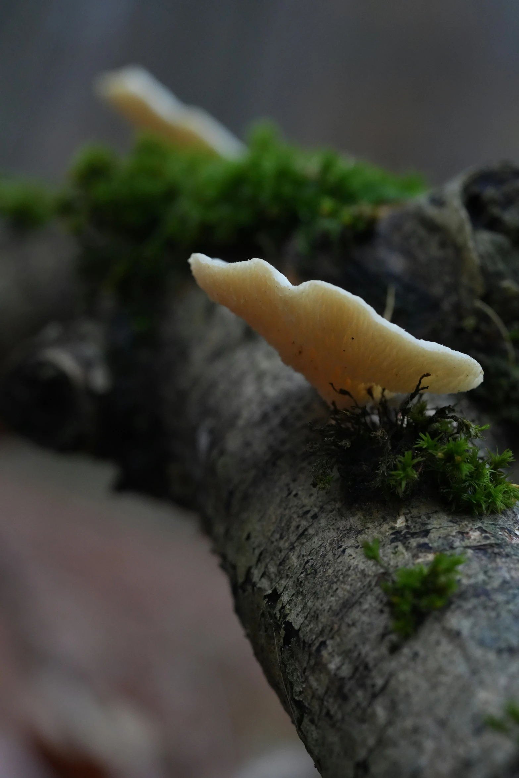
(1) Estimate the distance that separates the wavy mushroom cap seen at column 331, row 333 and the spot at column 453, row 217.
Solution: 49 mm.
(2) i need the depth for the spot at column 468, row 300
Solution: 142 mm.
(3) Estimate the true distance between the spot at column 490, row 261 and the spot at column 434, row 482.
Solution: 52 mm.
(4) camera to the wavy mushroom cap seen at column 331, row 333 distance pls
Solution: 113 mm.
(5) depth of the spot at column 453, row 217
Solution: 145 mm.
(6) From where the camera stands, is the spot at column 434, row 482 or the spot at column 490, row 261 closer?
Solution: The spot at column 434, row 482.
